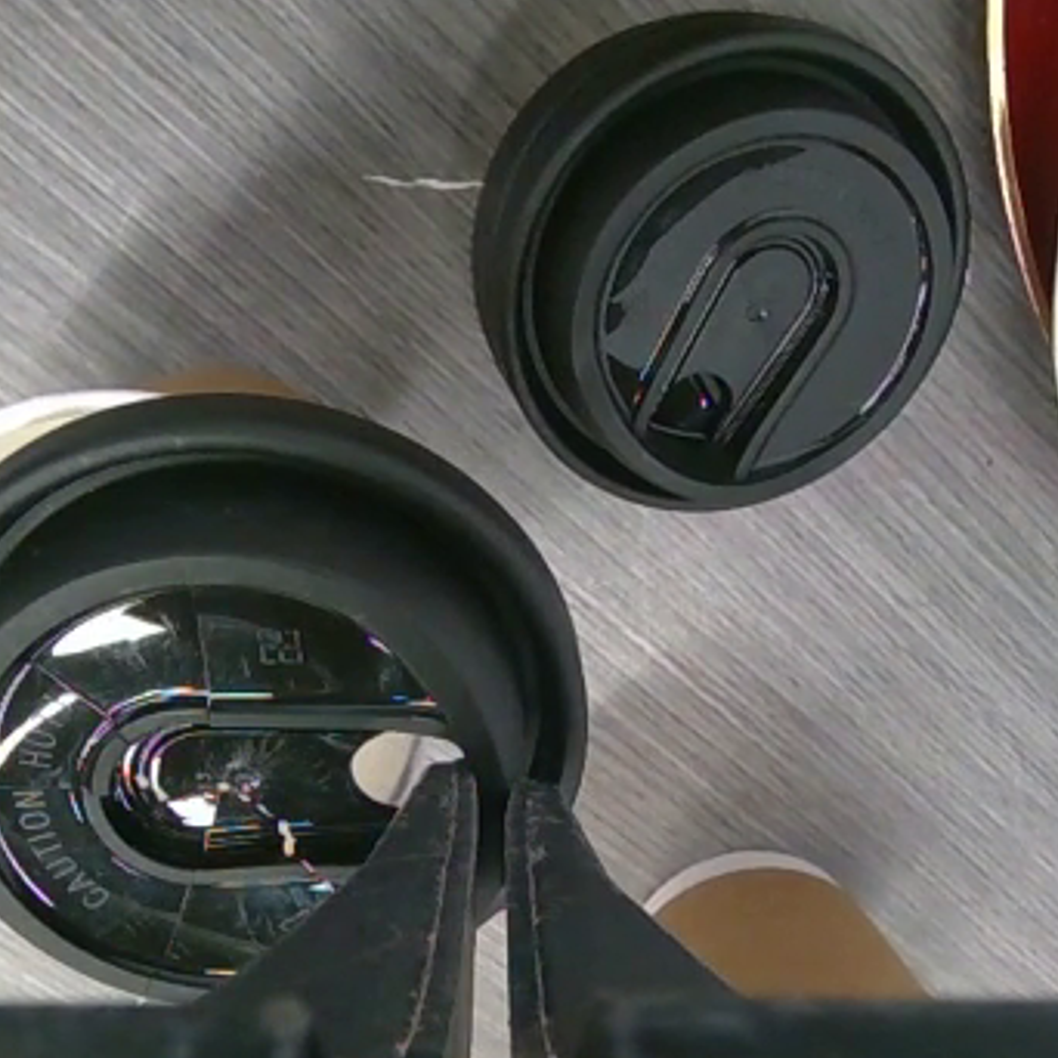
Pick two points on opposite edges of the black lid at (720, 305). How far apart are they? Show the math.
True span ≈ 8.2 cm
Endpoints: (720, 13), (720, 505)
Span in pixels = 505 - 13 = 492 px
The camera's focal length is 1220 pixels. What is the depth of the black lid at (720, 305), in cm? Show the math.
Depth = focal length * true span / span in pixels = 1220 * 8.2 / 492 = 20.3 cm
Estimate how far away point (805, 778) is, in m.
0.299
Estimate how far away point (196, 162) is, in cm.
23.5
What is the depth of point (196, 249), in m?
0.242
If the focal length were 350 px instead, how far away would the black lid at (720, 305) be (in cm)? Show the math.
Depth = focal length * true span / span in pixels = 350 * 8.2 / 492 = 5.8 cm
